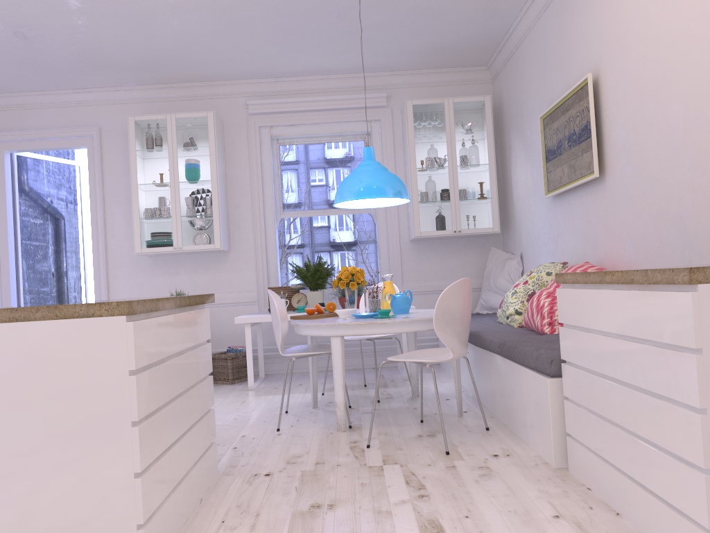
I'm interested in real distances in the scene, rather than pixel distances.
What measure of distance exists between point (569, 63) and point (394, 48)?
6.11 ft

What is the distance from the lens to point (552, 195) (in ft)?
14.6

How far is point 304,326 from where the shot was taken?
3.68 meters

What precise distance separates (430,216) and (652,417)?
159 inches

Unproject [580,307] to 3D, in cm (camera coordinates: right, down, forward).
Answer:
(87, 16, 237)

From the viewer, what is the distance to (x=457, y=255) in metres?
6.18

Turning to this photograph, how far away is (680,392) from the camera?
168cm

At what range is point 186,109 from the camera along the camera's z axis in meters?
6.18

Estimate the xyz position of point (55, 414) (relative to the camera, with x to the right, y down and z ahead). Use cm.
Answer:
(-91, 45, 187)

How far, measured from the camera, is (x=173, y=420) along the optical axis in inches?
88.1

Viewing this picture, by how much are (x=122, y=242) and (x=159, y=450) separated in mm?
4488

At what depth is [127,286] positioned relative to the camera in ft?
20.1

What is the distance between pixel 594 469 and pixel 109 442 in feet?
5.69

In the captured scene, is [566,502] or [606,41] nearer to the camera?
[566,502]

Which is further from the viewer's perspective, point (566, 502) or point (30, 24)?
point (30, 24)

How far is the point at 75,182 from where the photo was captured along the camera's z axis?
7.10 meters

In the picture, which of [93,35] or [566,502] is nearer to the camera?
[566,502]

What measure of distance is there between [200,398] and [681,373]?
1.85m

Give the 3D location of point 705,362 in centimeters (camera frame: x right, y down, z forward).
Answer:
(91, 25, 160)

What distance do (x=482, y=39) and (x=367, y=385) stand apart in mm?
3185

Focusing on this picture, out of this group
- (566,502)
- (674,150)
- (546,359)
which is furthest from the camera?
(674,150)

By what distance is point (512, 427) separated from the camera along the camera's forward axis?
3340 millimetres

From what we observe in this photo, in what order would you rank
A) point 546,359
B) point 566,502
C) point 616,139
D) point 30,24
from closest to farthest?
point 566,502 < point 546,359 < point 616,139 < point 30,24
